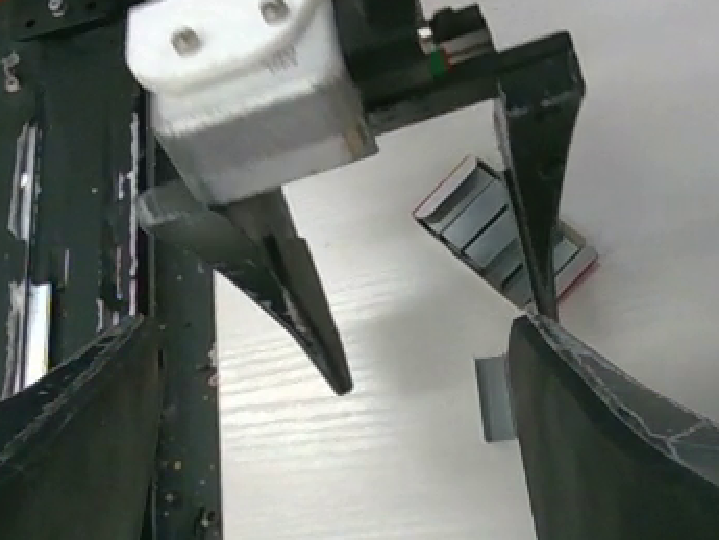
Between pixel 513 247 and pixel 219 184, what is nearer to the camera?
pixel 219 184

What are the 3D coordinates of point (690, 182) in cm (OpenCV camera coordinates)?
(14.4, -3.8, 39.4)

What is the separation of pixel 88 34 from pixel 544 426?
1.501 ft

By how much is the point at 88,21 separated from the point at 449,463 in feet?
1.06

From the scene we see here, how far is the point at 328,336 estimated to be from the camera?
0.32 metres

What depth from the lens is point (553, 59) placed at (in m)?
0.23

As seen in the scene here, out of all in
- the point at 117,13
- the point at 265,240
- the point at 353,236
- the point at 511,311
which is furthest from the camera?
the point at 117,13

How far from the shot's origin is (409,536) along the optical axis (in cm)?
37.1

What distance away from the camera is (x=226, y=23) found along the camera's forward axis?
0.18 meters

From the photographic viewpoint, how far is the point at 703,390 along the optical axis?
1.187 ft

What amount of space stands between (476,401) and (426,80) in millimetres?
193

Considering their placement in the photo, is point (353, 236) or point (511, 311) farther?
point (353, 236)

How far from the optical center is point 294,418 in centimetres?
40.3

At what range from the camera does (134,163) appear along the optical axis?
47.4cm

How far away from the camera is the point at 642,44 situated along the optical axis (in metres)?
0.42

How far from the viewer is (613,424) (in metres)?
0.10

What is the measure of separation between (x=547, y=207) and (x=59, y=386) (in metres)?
0.20

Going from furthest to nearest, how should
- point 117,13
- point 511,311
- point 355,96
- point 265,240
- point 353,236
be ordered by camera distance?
point 117,13 > point 353,236 > point 511,311 > point 265,240 > point 355,96

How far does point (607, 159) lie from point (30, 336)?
0.957ft

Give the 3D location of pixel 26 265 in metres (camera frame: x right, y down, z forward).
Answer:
(-0.173, -0.002, 0.464)

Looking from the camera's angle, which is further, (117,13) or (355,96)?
(117,13)

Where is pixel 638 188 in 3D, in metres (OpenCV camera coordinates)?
(0.123, -0.036, 0.399)

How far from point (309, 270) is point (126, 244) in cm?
17.0
